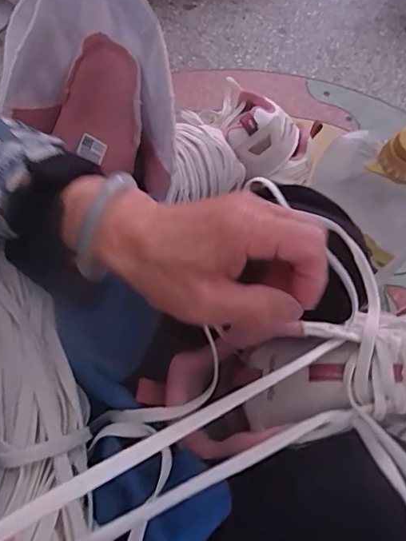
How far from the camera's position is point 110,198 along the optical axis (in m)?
0.280

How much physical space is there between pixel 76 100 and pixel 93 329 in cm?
19.6

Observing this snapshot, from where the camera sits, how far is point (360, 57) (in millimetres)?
935

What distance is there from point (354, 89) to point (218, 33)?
31.6cm

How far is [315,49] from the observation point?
94.1cm

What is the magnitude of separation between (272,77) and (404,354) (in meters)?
0.751

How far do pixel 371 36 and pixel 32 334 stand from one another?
974 millimetres

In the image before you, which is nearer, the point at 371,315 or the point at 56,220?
the point at 56,220

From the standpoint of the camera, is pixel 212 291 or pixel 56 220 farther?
pixel 56 220

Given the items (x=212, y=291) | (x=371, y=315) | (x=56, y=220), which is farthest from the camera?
(x=371, y=315)

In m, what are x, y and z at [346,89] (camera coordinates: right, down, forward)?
(0.293, -0.372, 0.911)

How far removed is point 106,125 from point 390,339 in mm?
280

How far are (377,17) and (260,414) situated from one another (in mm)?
982

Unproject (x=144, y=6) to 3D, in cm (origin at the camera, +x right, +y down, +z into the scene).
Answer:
(-4.1, -18.1, 29.9)

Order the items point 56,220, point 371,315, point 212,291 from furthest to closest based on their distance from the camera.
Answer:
1. point 371,315
2. point 56,220
3. point 212,291

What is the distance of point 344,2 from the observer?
999 millimetres

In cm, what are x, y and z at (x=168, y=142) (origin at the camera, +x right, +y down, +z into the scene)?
(-2.8, -10.2, 36.3)

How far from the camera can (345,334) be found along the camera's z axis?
0.326 metres

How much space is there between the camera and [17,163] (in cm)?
27.3

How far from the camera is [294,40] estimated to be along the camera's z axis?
3.128 ft

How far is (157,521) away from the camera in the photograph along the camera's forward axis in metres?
0.290

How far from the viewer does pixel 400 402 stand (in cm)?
31.7
